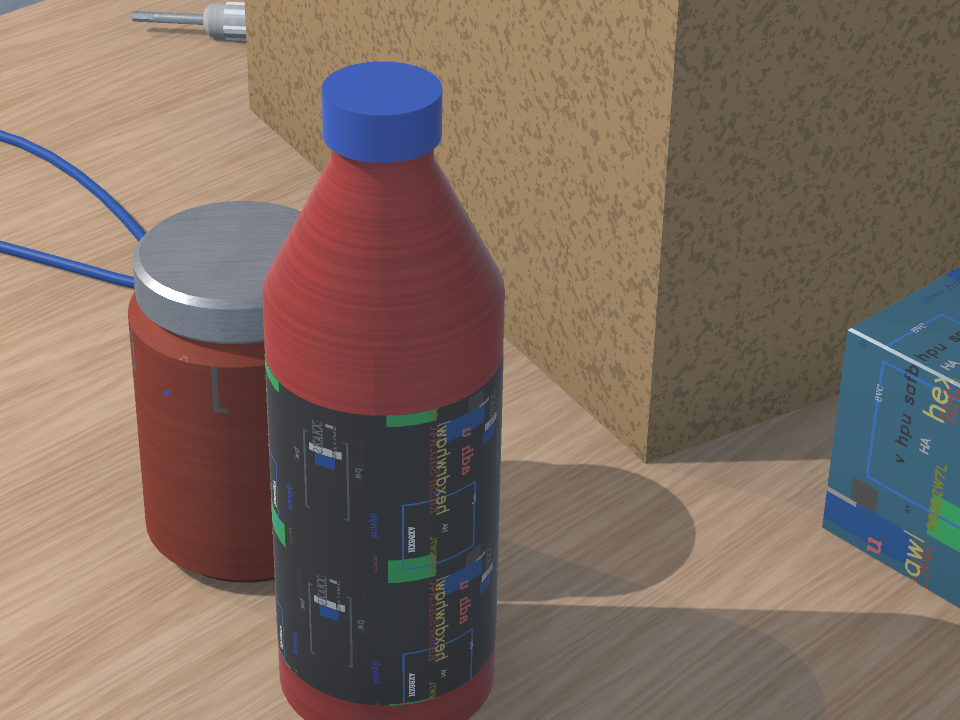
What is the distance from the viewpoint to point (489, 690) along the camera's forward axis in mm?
641

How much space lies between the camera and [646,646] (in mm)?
660

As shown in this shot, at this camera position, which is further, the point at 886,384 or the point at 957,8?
the point at 957,8

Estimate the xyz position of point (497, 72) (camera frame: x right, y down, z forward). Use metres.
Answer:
(0.006, -0.098, 0.752)

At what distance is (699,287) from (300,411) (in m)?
0.187

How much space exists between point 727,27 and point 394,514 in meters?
0.190

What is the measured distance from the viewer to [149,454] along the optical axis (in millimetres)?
666

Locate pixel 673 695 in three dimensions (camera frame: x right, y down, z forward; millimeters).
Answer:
(57, 98, 642)

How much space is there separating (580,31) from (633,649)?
0.642 ft

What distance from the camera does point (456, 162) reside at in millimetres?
796

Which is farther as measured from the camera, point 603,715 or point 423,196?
point 603,715

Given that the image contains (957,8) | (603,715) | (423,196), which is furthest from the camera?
(957,8)

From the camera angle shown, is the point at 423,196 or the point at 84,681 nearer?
the point at 423,196

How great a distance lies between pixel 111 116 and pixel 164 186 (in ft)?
0.223

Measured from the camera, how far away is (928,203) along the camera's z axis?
0.750m

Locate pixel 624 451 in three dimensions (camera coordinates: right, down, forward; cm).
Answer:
(4.9, 3.1, 74.4)

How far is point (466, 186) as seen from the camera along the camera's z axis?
0.795 m

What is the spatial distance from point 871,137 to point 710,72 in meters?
0.079

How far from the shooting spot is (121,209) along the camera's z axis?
867 millimetres

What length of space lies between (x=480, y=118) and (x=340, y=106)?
23.9cm

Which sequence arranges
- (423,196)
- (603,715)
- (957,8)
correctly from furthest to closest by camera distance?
(957,8)
(603,715)
(423,196)

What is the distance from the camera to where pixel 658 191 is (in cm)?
68.4

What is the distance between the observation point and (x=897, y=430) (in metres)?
0.668
